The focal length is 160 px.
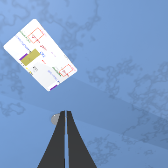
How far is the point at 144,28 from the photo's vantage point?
0.203m

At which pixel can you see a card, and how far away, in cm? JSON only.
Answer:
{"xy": [40, 55], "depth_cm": 19.5}

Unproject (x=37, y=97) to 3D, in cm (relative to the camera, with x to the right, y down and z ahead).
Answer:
(-6.9, 2.0, 22.7)

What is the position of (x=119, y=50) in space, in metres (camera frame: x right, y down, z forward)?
(0.045, -0.045, 0.212)

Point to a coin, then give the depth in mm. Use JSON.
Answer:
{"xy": [55, 119], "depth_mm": 251}

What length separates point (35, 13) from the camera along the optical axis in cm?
17.1

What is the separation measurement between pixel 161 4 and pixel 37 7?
5.62 inches

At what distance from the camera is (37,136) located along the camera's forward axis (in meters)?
0.266

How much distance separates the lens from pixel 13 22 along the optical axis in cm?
17.1

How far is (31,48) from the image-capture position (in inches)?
7.44

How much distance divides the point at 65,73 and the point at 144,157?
263 mm

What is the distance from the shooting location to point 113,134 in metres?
0.293

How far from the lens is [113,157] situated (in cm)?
32.9

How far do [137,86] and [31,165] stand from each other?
0.828 ft

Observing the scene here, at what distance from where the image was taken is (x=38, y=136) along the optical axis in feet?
0.873

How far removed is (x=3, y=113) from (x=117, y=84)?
7.12 inches
